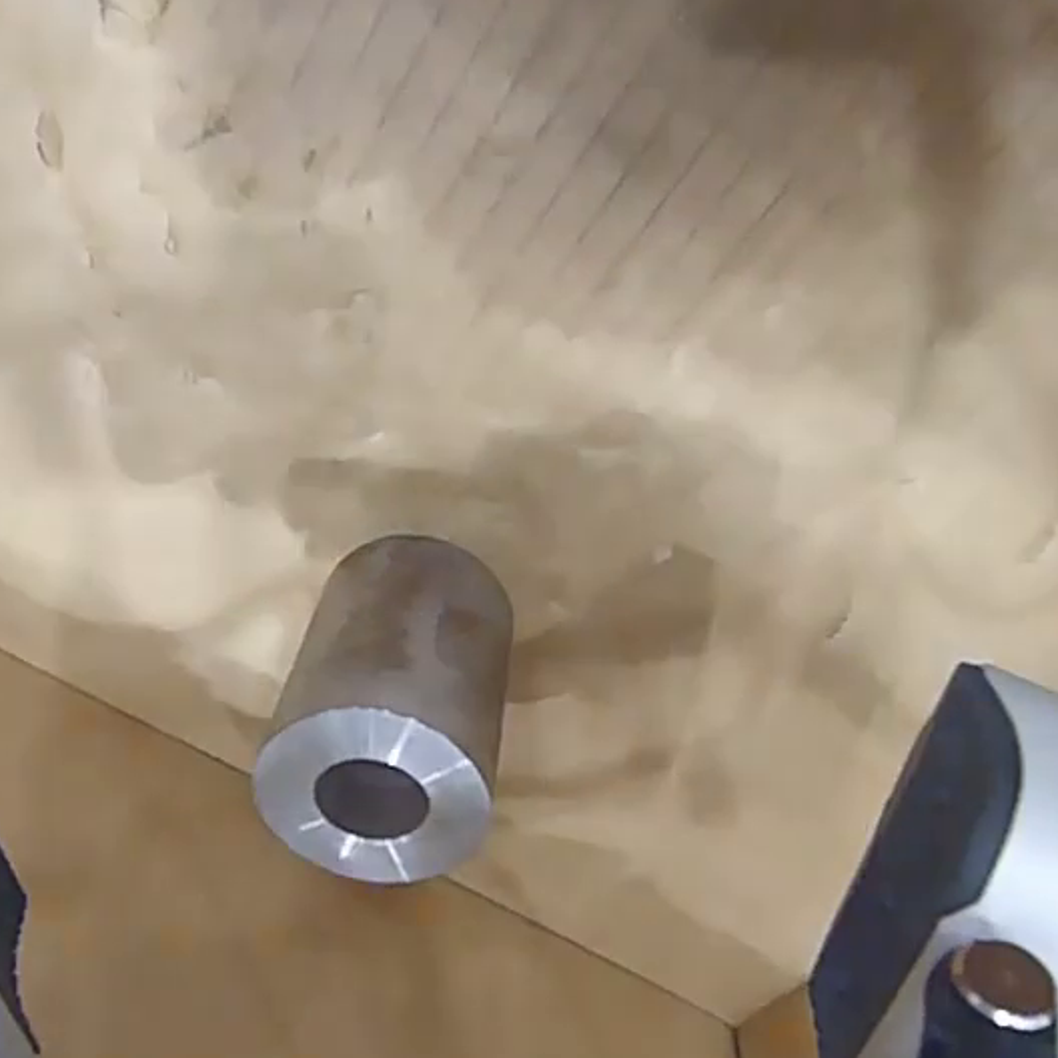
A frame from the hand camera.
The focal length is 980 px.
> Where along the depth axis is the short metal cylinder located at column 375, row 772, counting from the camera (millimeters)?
152 mm
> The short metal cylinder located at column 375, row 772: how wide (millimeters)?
35 mm
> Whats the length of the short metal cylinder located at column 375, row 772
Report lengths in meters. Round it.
0.06 m
